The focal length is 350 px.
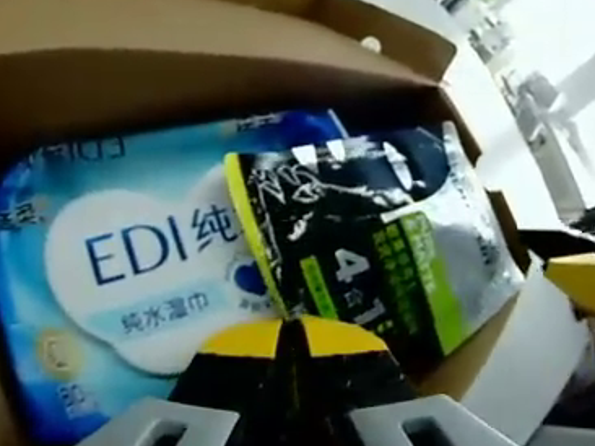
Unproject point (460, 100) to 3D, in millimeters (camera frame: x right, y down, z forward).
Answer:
(297, -211, 543)

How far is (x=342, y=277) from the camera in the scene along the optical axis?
0.141 meters

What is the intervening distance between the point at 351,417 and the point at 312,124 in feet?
0.424

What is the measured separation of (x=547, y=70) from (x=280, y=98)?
5.632 metres

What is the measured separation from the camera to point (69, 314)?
0.098m

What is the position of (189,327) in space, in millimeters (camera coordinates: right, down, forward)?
(-39, 39, 118)

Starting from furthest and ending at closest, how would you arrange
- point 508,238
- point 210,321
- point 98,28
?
point 508,238, point 210,321, point 98,28

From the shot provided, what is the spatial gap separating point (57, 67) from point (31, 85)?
0.44 inches

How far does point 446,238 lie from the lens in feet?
0.548

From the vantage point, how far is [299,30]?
0.213 meters

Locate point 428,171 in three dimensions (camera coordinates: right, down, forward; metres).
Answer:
(0.071, -0.026, 0.176)

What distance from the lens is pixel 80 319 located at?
0.100 metres

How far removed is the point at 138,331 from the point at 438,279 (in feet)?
0.440

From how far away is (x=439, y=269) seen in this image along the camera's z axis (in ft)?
0.527

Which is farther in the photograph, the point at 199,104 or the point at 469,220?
the point at 469,220

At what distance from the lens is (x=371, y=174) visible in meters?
0.158

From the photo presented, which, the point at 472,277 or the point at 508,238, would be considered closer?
the point at 472,277

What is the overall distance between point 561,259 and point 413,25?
208mm

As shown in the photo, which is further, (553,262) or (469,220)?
(469,220)

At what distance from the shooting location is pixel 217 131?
0.451ft

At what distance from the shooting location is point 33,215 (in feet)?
0.322

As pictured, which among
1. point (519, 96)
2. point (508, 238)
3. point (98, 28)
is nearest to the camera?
point (98, 28)

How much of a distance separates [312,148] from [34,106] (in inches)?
4.52
